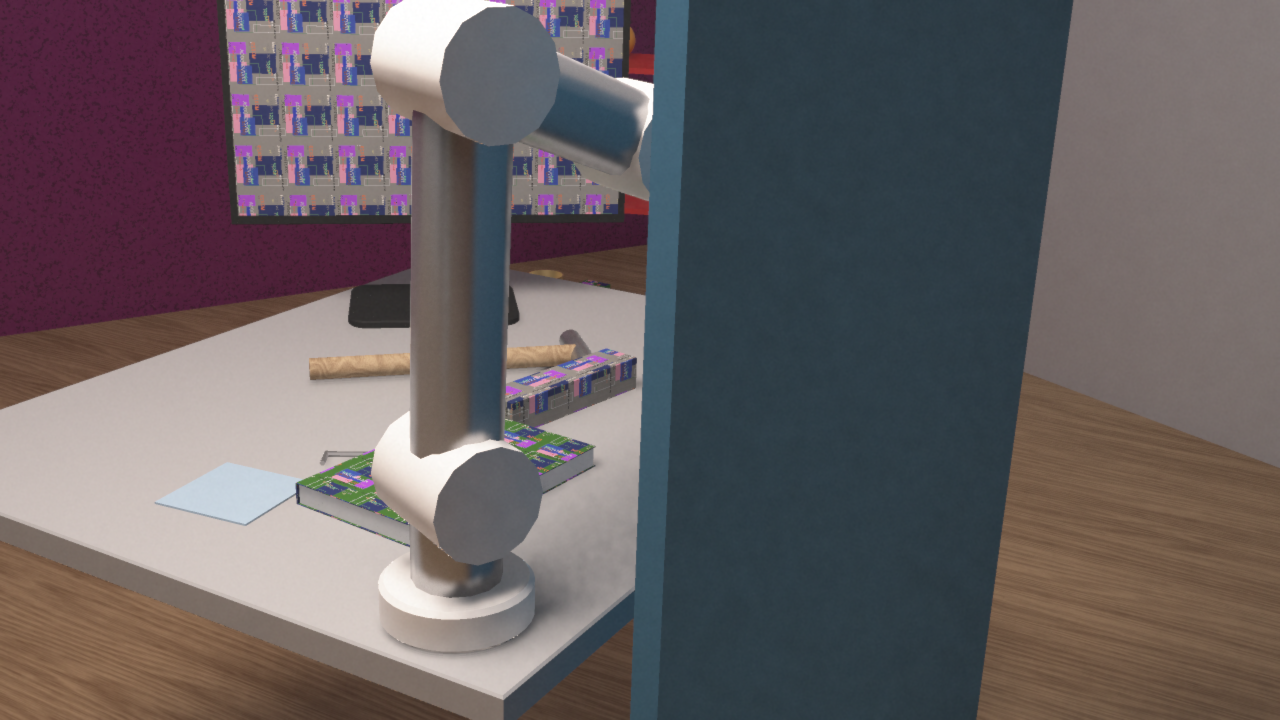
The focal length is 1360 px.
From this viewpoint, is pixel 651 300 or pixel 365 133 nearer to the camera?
pixel 651 300

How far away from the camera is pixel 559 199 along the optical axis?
1.793 m

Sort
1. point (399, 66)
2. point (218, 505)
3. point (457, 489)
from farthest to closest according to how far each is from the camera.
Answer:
1. point (218, 505)
2. point (457, 489)
3. point (399, 66)

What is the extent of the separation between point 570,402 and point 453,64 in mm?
643

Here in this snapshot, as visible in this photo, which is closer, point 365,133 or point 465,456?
point 465,456

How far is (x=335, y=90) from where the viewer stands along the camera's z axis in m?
1.700

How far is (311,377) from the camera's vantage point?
1533 mm

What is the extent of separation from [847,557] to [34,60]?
320.2 cm

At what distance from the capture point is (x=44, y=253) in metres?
3.801

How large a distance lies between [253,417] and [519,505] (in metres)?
0.536

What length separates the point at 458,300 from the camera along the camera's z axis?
0.946 m

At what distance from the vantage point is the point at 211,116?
155.79 inches

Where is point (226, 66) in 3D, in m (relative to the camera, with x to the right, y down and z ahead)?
(-0.508, -0.361, 1.670)

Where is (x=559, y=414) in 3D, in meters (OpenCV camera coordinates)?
(-0.086, 0.058, 1.457)

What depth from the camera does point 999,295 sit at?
149.2cm

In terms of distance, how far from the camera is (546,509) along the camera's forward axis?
1.248 meters

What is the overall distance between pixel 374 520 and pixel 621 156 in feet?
1.295

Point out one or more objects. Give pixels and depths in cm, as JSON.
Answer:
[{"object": "box", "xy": [569, 387], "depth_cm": 146.0}]
